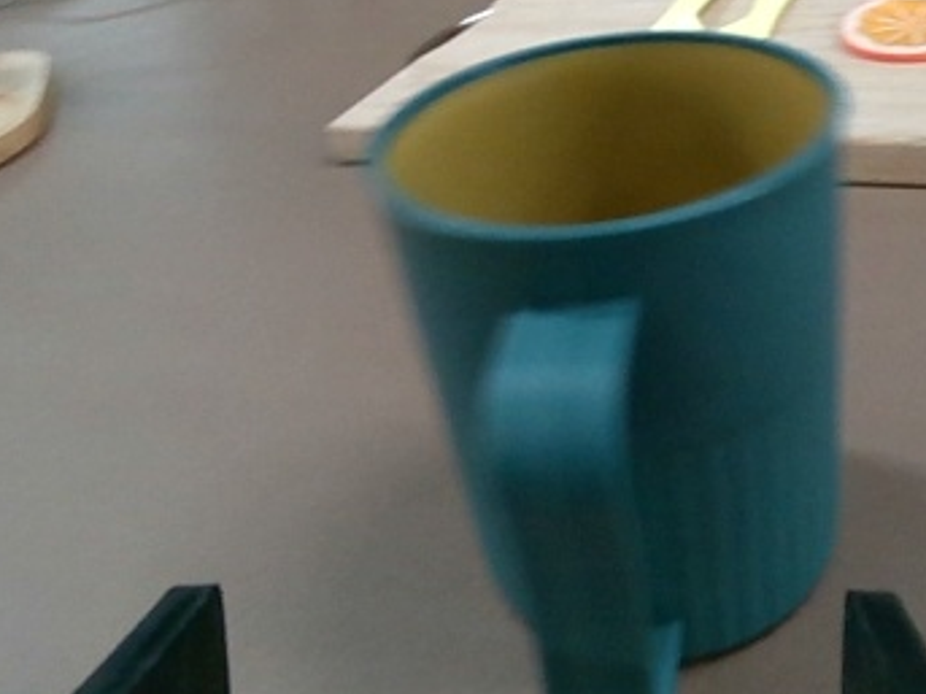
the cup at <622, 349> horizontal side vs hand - Right.
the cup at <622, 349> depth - 148 millimetres.
